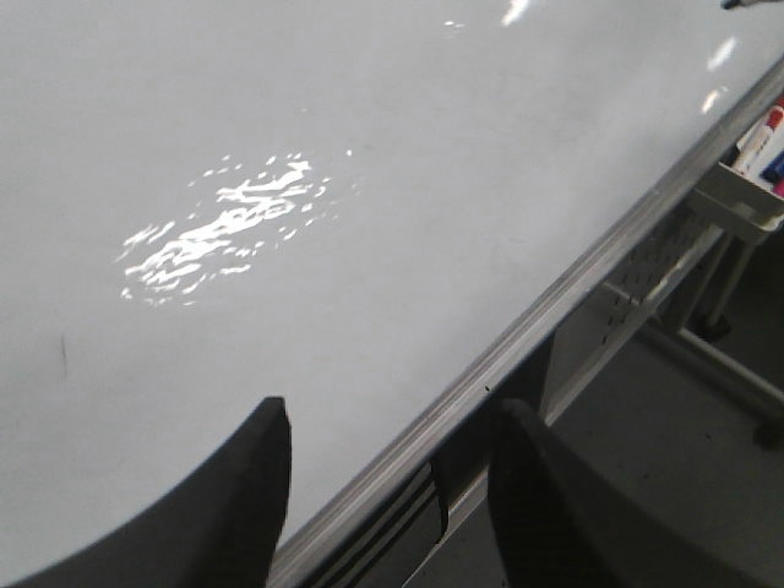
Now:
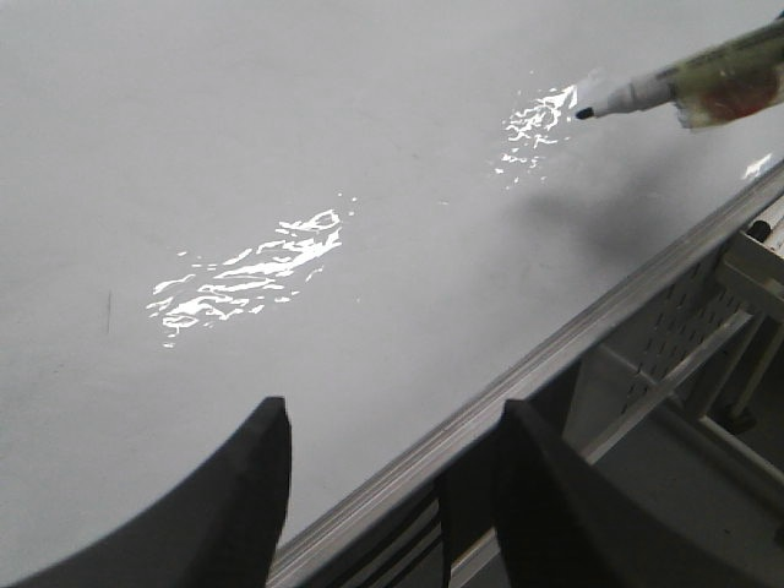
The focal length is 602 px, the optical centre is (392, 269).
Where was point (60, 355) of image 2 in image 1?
[24, 409]
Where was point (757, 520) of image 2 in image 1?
[737, 420]
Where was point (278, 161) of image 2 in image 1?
[226, 172]
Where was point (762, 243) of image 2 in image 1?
[730, 167]
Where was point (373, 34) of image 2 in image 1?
[311, 19]
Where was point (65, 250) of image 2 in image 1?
[11, 301]
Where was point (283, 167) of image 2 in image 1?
[232, 178]
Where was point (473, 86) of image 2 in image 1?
[425, 61]
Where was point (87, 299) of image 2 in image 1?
[43, 348]
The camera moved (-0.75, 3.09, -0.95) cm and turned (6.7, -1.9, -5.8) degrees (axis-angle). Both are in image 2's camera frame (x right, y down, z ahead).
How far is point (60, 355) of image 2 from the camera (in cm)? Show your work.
In image 1: (24, 409)
Lens distortion: small
Corrected for the turn = (24, 409) rotated by (-6.7, 1.9, 5.8) degrees = (24, 444)
Disparity in y = 444 - 355 = 89 px
Pixels from centre = 444 - 269 = 175 px
Depth = (focal length * move down - pixels from centre * move ahead) / disparity = (602 * 3.09 - 175 * (-0.95)) / 89 = (1860.18 - (-166.25)) / 89 = 2026.43 / 89 = 22.8 cm
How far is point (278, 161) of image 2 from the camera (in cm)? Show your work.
In image 1: (226, 172)
Lens distortion: small
Corrected for the turn = (226, 172) rotated by (-6.7, 1.9, 5.8) degrees = (256, 229)
Disparity in y = 229 - 161 = 68 px
Pixels from centre = 229 - 269 = -40 px
Depth = (focal length * move down - pixels from centre * move ahead) / disparity = (602 * 3.09 - (-40) * (-0.95)) / 68 = (1860.18 - 38) / 68 = 1822.18 / 68 = 26.8 cm
